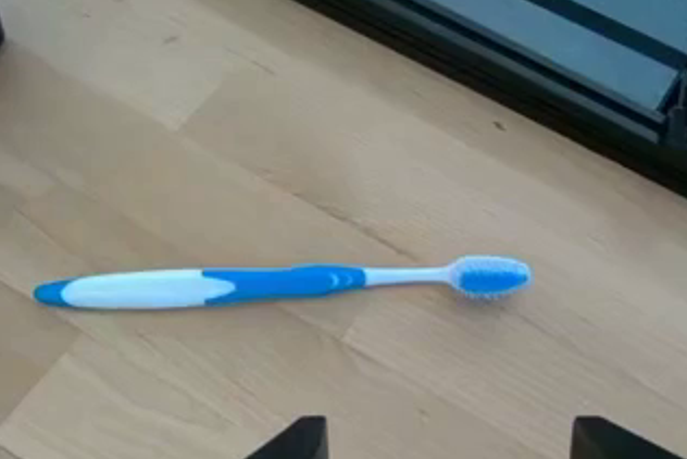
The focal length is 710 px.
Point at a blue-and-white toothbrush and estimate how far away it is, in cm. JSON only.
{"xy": [283, 286], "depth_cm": 26.1}
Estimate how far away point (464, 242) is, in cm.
29.0
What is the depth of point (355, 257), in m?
0.280
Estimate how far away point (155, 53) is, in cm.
31.4
